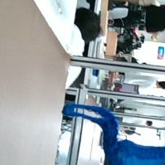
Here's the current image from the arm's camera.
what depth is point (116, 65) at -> 142.2 cm
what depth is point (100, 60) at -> 143.1 cm
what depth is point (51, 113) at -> 129.4 cm
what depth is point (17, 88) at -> 90.3 cm
